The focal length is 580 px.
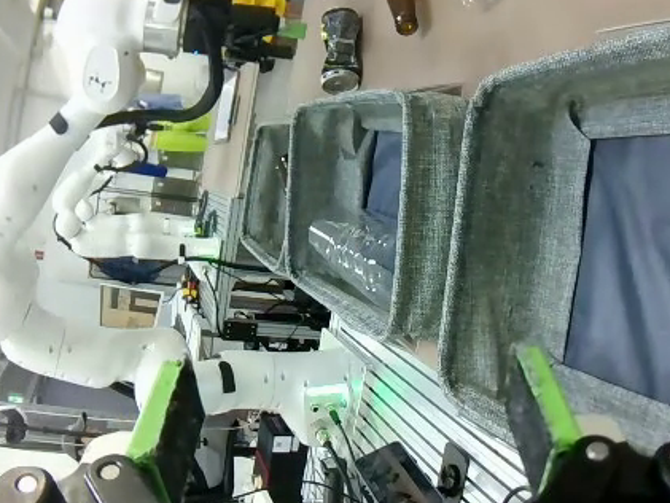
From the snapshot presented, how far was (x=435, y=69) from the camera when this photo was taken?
1.992ft

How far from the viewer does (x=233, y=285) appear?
2.50m

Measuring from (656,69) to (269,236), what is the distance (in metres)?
0.84

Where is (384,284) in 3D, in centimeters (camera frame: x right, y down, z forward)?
(4.7, 3.2, 55.6)

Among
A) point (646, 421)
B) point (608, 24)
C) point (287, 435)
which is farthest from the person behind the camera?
point (287, 435)

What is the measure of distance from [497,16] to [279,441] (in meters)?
2.15

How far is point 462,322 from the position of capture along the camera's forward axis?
1.297 ft

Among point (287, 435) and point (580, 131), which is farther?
point (287, 435)

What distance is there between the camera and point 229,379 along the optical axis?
101.6 cm

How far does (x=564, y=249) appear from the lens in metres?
0.39

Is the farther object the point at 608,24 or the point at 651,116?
the point at 608,24

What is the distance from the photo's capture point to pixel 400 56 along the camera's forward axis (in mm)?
693

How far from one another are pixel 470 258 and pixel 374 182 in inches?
13.10

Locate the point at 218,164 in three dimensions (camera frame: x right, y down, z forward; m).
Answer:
(-0.594, -0.439, 2.888)

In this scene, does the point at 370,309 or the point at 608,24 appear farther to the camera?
the point at 370,309

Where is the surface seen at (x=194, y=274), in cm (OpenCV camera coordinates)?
(-68.1, 11.7, 276.4)

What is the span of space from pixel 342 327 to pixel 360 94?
667 millimetres

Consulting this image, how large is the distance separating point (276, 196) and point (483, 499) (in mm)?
641

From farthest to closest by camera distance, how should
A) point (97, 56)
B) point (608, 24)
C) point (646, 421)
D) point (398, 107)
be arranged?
point (97, 56)
point (398, 107)
point (608, 24)
point (646, 421)

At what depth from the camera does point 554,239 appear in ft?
1.31

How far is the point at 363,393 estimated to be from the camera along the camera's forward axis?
1.02 metres

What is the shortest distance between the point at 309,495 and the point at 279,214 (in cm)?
60.9

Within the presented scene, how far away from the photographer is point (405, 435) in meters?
0.87
